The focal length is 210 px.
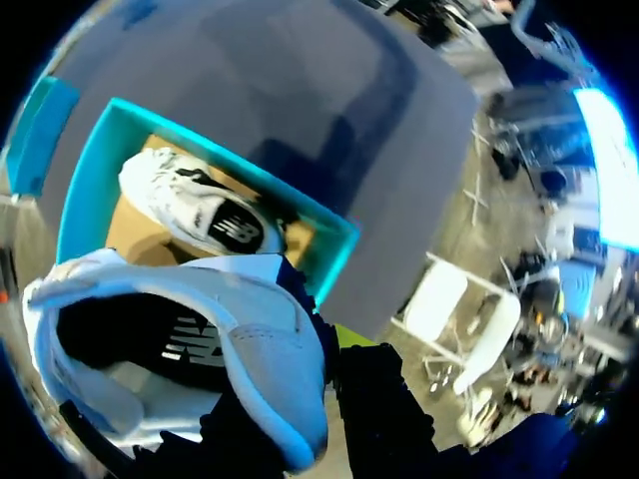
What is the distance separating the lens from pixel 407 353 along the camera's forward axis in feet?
4.873

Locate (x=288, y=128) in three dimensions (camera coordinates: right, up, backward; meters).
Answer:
(-0.050, 0.195, -0.313)

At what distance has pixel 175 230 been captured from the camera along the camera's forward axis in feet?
0.682

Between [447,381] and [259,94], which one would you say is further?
[447,381]

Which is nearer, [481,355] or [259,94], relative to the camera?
[259,94]

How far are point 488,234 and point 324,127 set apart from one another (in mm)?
2060

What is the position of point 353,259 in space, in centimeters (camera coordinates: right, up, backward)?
(6.5, -2.7, -37.3)

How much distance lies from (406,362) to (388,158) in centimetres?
176.7

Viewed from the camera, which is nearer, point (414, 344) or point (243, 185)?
point (243, 185)

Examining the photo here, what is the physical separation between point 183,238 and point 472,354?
1.215 metres

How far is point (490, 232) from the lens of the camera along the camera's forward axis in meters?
1.565

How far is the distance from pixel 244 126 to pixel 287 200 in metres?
0.182

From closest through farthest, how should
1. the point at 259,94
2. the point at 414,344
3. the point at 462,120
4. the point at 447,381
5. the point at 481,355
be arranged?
1. the point at 259,94
2. the point at 462,120
3. the point at 481,355
4. the point at 414,344
5. the point at 447,381

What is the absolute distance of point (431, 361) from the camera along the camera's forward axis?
5.166ft

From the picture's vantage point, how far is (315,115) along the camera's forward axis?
320 millimetres

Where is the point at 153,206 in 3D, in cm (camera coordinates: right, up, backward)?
(-20.1, 4.7, -19.8)

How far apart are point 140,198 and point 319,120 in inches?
12.10

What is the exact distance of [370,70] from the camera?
0.327m

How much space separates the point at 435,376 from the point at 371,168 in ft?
7.590

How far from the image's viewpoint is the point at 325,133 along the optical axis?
0.329 m

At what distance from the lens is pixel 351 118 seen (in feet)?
1.100

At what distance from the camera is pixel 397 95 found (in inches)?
13.71

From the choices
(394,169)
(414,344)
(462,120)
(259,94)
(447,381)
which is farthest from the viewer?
(447,381)
